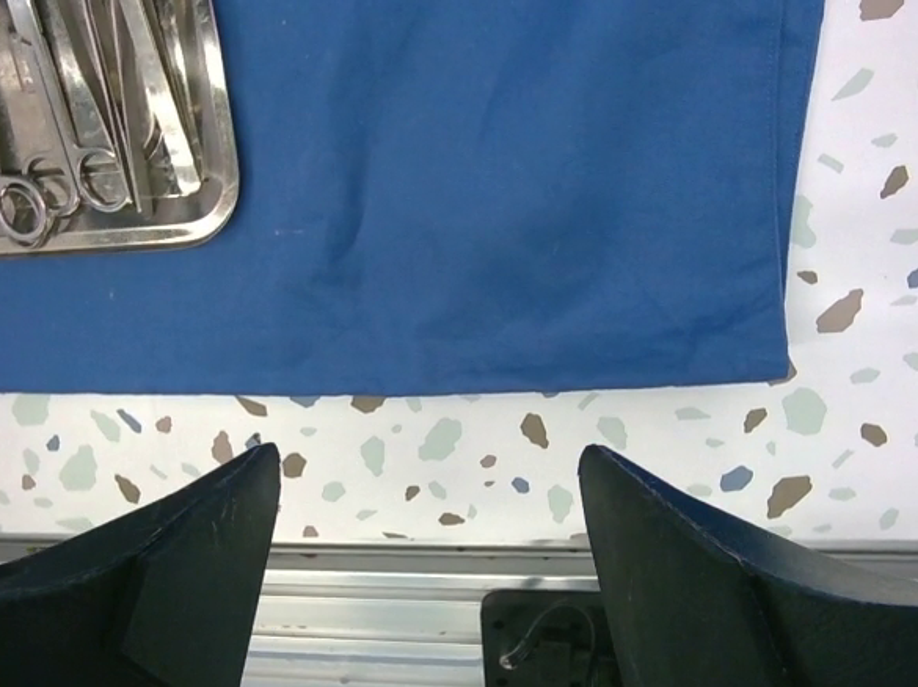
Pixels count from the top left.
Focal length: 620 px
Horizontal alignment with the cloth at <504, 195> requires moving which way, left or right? right
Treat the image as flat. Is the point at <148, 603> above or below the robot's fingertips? below
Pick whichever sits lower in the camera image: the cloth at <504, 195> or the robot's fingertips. the robot's fingertips
